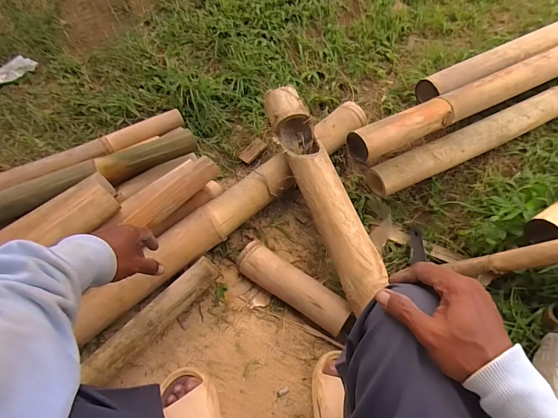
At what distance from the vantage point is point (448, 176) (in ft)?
2.714

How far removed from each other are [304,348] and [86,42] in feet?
3.488

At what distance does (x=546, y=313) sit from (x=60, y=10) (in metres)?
1.543

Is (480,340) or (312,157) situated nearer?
(480,340)

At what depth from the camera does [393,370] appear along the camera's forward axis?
31.5 cm

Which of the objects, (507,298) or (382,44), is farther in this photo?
(382,44)

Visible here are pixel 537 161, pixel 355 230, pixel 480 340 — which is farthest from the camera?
pixel 537 161

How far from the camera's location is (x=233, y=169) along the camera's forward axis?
90.9cm

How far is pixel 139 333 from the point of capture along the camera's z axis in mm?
640

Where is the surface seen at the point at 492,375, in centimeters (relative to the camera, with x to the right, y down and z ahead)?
(17.4, 13.6, 26.4)

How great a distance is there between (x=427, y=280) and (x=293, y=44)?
0.914m

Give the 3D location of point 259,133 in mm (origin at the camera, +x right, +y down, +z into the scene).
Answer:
(-52, -209, 946)

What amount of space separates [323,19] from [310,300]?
88.7 centimetres

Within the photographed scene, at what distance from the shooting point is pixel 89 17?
111.4 centimetres

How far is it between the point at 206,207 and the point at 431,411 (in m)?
0.564

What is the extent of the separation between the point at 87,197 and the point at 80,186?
0.058 metres

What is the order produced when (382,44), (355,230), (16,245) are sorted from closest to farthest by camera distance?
(16,245), (355,230), (382,44)

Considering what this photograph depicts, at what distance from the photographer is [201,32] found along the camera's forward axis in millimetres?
1058

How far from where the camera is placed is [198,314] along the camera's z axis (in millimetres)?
739

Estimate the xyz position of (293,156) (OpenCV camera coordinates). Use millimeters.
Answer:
(33, -112, 732)

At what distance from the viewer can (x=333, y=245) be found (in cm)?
66.7

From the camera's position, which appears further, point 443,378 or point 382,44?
point 382,44

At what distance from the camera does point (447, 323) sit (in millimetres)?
288
